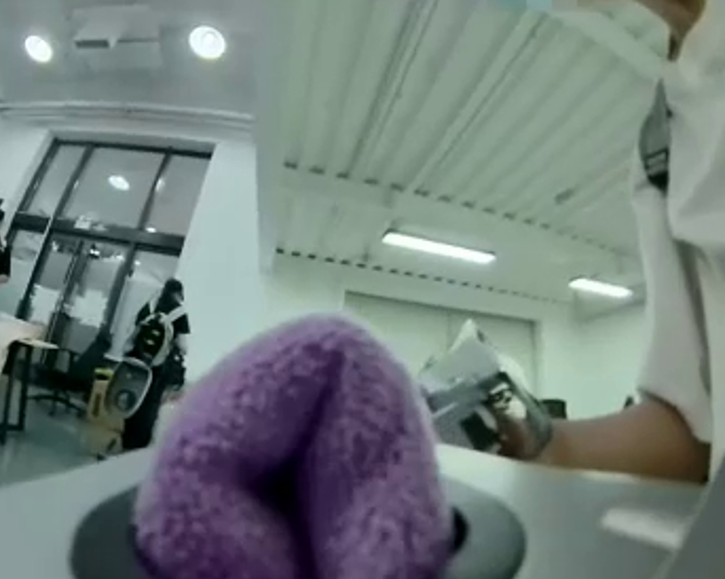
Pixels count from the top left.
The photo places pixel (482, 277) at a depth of 5.0 metres.
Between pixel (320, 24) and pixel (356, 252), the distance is 3.1 metres.
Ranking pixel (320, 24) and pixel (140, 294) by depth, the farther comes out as pixel (140, 294).
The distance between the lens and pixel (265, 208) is 2.8 metres.
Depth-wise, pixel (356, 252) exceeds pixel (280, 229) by 0.6 metres.
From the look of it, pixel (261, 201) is 2.7 metres from the camera.
